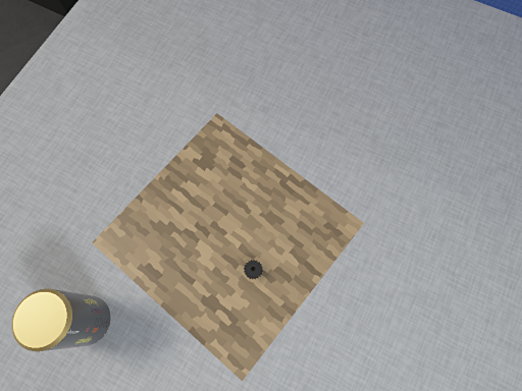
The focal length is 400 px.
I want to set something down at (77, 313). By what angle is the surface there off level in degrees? 90
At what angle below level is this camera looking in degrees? 72
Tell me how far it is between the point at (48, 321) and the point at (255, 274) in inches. 10.0
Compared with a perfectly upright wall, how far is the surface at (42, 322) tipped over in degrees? 90
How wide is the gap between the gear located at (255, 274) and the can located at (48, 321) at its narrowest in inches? 7.5
